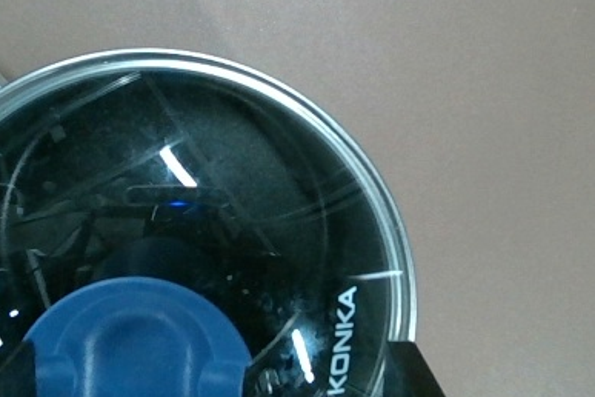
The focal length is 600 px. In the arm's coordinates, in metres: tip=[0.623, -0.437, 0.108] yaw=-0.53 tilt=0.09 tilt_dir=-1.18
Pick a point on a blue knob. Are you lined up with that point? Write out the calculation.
Blue knob: pixel (137, 382)
Going straight down, the gripper lands at: (211, 352)
Error right in the image ~ -0.019 m
Error up in the image ~ 0.001 m
Image right, in the arm's axes = (cos(yaw), sin(yaw)) = (cos(-0.53), sin(-0.53)) = (0.863, -0.506)
Image up, in the arm's axes = (-sin(yaw), cos(yaw)) = (0.506, 0.863)
Move = error right * image right + error up * image up = -0.019 * (0.863, -0.506) + 0.001 * (0.506, 0.863) = (-0.016, 0.010) m
Goal = tip + move = (0.623, -0.437) + (-0.016, 0.010) = (0.607, -0.427) m
Length of the move = sqrt((-0.016)**2 + 0.010**2) = 0.019 m
Lined up (within 0.02 m)? 0.019 < 0.02, so yes
